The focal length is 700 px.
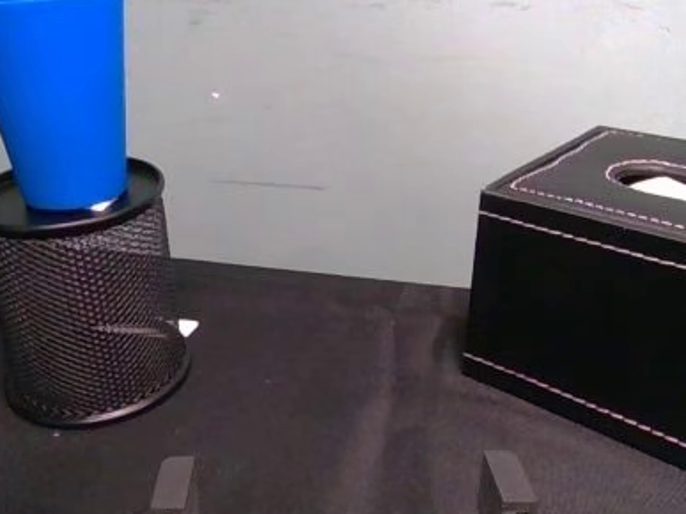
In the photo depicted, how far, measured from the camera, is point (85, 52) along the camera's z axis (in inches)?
9.87

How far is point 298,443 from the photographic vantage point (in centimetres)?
29.5

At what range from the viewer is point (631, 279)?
0.897 feet

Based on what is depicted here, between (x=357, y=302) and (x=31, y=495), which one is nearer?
(x=31, y=495)

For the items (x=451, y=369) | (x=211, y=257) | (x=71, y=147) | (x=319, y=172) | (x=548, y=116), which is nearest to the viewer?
(x=71, y=147)

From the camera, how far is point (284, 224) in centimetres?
73.9

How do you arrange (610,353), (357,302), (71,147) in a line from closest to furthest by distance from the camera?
(71,147), (610,353), (357,302)

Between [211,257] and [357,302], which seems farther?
[211,257]

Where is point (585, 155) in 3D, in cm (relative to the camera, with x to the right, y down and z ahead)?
(11.7, -5.0, 34.7)

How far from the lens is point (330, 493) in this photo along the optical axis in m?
0.271

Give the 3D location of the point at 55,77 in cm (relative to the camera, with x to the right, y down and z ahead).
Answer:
(-10.6, -6.6, 24.9)

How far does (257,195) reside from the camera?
2.396 feet

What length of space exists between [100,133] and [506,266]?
0.178 m

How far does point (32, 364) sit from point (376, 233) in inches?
18.32

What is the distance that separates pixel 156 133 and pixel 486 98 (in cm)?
33.7

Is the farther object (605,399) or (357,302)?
(357,302)

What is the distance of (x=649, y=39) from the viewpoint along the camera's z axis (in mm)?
581

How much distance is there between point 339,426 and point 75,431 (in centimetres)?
11.6

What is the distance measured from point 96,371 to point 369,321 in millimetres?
153

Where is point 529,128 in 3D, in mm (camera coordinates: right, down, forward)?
(165, -115, 635)

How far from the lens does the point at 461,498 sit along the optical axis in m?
0.271

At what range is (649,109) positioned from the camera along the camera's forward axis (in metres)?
0.605

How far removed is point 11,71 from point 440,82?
44.9 centimetres
